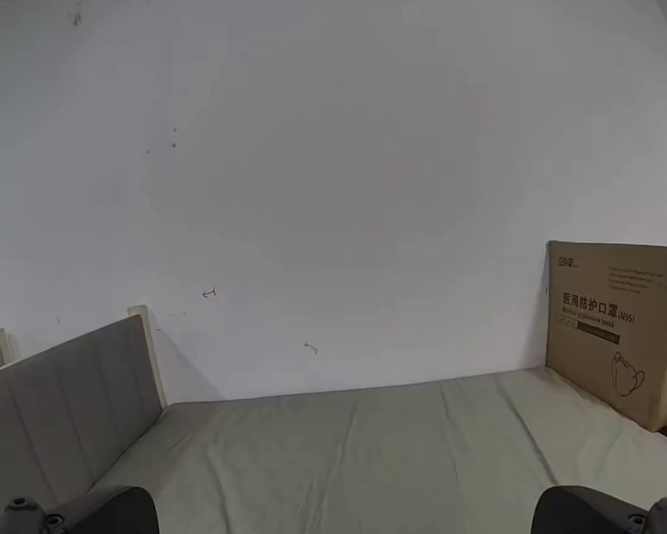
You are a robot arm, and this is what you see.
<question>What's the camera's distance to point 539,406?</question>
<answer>0.820 metres</answer>
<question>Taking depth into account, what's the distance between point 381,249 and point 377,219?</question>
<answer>0.100 metres</answer>
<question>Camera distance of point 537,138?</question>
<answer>1.111 metres</answer>
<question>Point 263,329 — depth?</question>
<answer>1.124 metres</answer>
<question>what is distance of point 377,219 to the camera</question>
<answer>1.121 metres</answer>
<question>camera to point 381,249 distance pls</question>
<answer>1.125 metres</answer>
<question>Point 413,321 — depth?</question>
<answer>1.135 metres</answer>
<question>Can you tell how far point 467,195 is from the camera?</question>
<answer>1.123 metres</answer>
